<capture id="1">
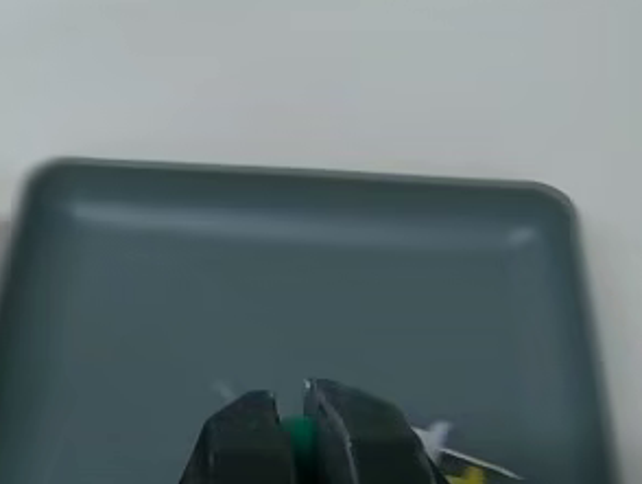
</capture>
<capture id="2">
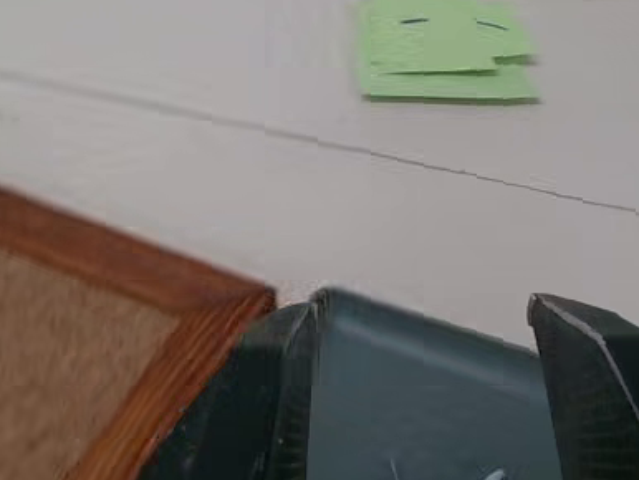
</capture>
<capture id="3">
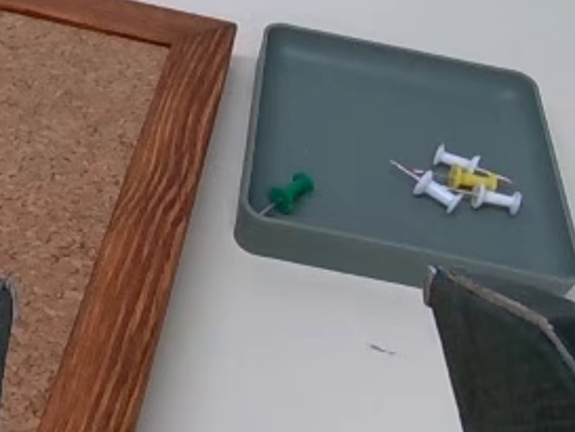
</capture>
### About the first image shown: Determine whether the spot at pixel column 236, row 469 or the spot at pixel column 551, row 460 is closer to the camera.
spot at pixel column 236, row 469

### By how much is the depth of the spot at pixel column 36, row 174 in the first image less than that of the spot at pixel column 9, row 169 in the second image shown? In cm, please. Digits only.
7.4

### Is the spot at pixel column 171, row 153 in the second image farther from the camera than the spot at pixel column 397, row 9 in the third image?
No

